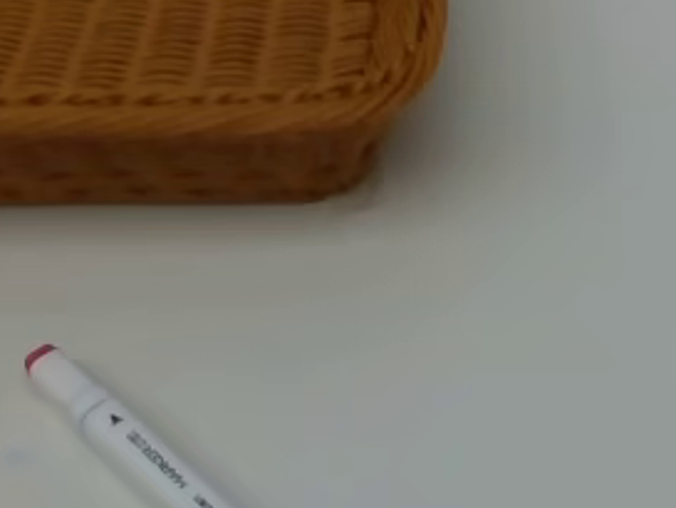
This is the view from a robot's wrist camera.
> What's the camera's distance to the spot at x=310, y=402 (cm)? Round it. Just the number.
48
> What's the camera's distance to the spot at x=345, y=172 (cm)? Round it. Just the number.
52
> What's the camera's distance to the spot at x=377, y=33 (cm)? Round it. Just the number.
58
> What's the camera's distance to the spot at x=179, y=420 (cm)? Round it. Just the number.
48
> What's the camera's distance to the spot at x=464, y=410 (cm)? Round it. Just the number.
47
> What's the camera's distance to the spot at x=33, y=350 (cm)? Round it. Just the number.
49
